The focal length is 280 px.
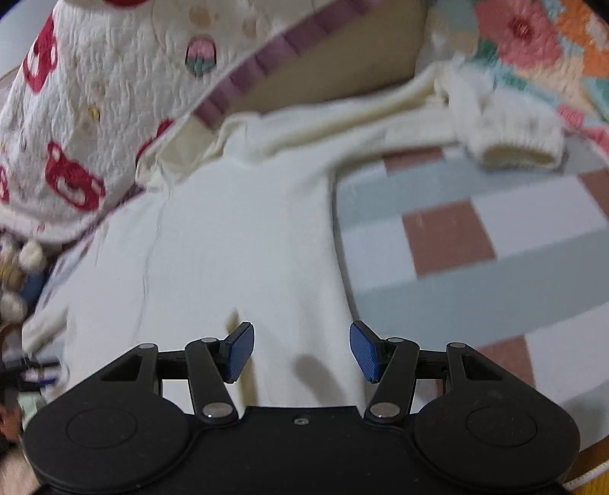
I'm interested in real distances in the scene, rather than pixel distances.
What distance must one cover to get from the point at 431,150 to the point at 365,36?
0.811 feet

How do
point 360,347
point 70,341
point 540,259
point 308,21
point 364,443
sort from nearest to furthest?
point 364,443 → point 360,347 → point 540,259 → point 308,21 → point 70,341

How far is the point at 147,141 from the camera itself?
19.80 inches

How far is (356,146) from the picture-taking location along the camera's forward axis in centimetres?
32.2

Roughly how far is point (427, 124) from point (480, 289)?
0.235 meters

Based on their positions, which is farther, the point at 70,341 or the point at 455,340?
the point at 70,341

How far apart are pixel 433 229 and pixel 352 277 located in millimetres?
82

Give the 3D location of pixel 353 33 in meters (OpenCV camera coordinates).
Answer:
(0.079, -0.363, 0.334)

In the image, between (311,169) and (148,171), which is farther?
(148,171)

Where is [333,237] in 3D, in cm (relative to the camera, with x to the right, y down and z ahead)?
(2.8, -2.4, 26.3)

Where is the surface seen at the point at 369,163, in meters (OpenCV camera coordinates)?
(0.076, -0.116, 0.308)

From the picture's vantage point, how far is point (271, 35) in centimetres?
34.0

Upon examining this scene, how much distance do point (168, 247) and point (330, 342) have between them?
28.0 cm

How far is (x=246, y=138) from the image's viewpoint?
15.98 inches

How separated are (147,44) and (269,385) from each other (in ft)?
1.851

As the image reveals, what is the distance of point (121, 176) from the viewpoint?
0.573 meters

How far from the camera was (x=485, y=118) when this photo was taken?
216mm

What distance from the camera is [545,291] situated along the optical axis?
15.0 centimetres

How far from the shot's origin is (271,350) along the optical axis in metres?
0.216

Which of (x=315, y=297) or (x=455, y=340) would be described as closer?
(x=455, y=340)

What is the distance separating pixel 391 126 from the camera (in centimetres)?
32.5

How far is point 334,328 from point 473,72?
433mm

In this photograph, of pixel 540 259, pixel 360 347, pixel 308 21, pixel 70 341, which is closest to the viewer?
pixel 360 347
